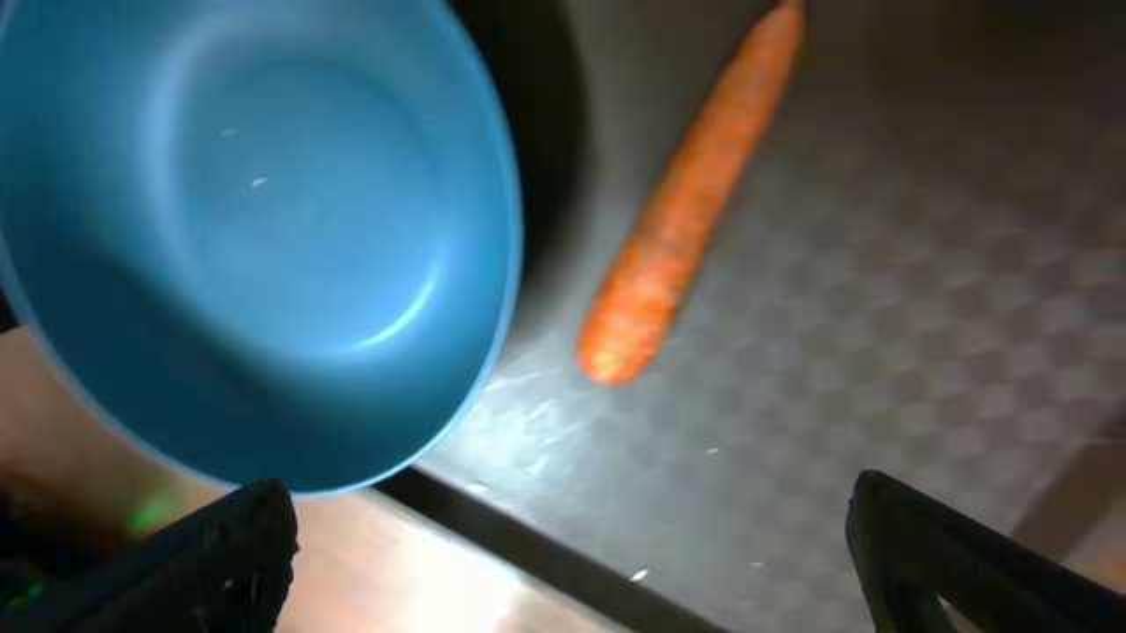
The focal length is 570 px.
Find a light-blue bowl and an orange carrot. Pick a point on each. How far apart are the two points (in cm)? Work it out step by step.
Light-blue bowl: pixel (259, 196), depth ≈ 23.5 cm
Orange carrot: pixel (662, 254), depth ≈ 18.7 cm
Offset across the image ≈ 16.0 cm
Depth offset = 23.5 − 18.7 = 4.8 cm
Straight-line distance = √(offset across the image² + depth offset²) = √(16.0² + 4.8²) = 16.7 cm
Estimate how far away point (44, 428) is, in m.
0.30
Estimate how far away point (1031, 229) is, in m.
0.19
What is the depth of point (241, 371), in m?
0.25
